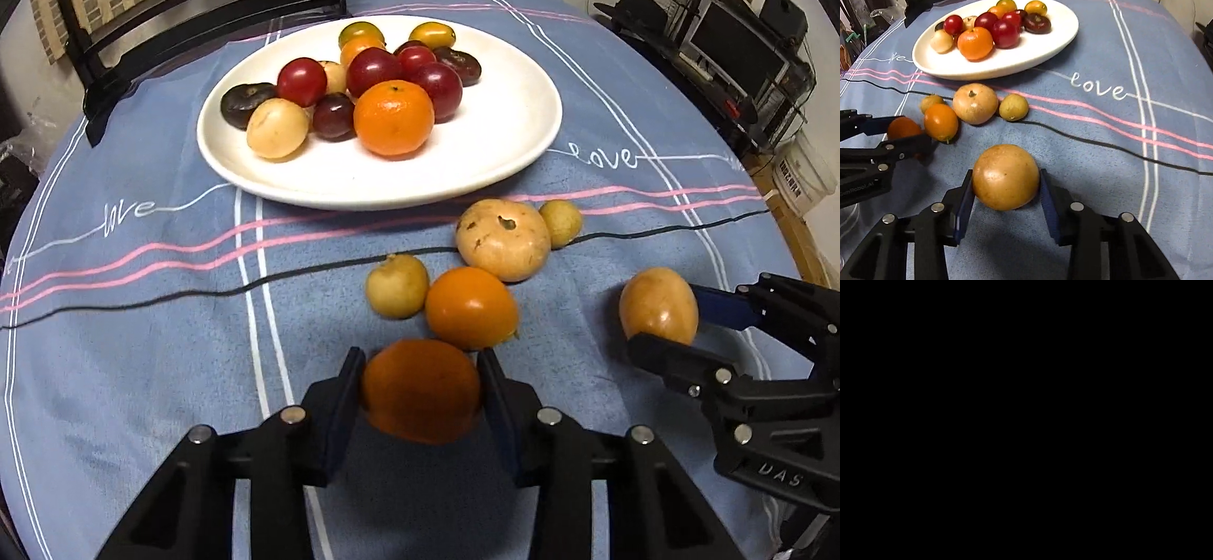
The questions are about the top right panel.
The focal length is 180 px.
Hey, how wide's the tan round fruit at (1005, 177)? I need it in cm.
4cm.
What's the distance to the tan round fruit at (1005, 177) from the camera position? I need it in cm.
10cm.
